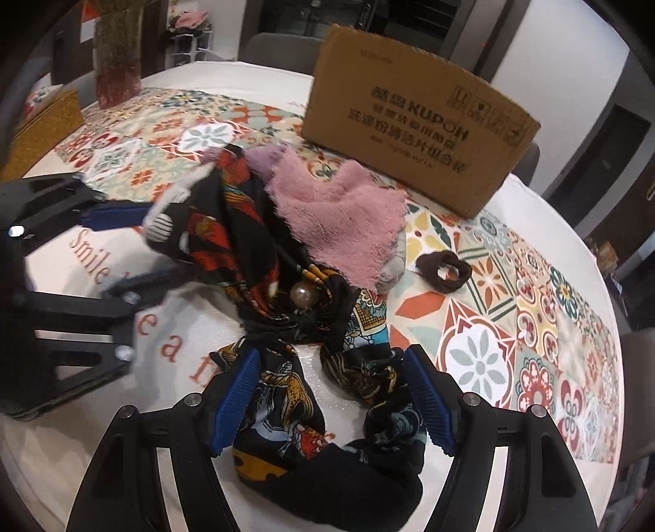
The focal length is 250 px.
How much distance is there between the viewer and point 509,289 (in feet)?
0.741

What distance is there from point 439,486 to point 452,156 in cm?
28.7

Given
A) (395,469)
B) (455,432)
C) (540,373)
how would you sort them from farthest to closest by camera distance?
(540,373), (395,469), (455,432)

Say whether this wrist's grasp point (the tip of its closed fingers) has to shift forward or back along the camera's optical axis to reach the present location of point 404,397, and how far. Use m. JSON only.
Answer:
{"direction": "back", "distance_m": 0.018}

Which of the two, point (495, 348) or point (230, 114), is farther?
point (230, 114)

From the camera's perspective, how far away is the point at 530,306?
22.1 centimetres

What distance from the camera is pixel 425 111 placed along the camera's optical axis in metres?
0.190

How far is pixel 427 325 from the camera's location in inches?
7.00

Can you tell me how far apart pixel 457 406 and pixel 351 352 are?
0.190 feet

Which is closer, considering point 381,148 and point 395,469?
point 395,469

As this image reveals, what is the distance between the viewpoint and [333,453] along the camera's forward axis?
0.286 feet

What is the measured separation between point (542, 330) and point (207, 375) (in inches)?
12.68

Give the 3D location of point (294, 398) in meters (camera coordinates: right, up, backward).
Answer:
(-0.016, -0.051, -0.101)

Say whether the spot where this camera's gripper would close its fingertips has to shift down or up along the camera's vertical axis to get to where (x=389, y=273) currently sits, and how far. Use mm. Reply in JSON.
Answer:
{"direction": "up", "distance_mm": 42}

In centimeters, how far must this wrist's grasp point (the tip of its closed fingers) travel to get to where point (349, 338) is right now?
1.7

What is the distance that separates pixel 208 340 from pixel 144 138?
11.99 inches

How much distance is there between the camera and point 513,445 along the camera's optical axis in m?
0.056

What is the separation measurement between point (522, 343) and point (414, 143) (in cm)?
22.9

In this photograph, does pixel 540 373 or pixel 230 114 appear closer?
pixel 540 373

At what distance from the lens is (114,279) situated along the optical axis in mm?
136

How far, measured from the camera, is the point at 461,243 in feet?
0.787

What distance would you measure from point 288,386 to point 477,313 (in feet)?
0.574

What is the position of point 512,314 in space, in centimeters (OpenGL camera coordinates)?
(18.4, -3.3, -20.8)

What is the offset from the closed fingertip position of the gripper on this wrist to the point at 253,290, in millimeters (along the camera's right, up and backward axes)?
(-44, 32, -3)

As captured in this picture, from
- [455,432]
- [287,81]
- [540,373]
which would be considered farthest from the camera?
[287,81]

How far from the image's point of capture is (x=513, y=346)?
0.615 ft

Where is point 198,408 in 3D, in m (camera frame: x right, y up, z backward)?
(-0.043, -0.041, -0.066)
